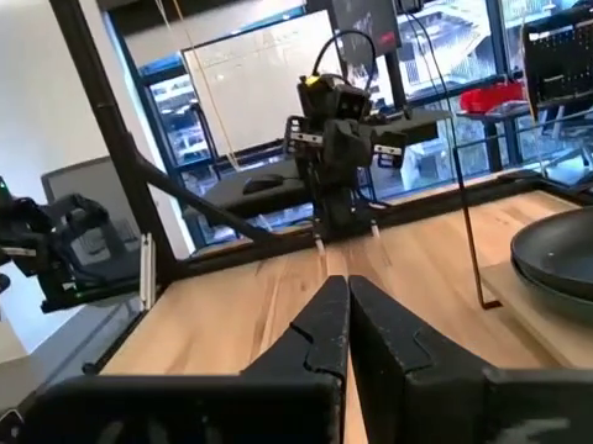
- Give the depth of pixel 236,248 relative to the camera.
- From the viewpoint of this photo, pixel 236,248 is 2.8 feet away.
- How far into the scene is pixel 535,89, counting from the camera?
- Pixel 535,89 has a depth from the camera of 7.1 feet.
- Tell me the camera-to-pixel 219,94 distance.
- The z-distance from the camera to pixel 219,94 is 11.1 feet.
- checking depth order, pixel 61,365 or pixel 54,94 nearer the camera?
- Pixel 61,365 and pixel 54,94 differ in depth, and the closer of them is pixel 61,365.
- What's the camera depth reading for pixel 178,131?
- The estimated depth of pixel 178,131 from the camera is 12.0 feet.
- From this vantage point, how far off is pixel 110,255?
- From the lens, pixel 110,255 is about 8.1 feet away.
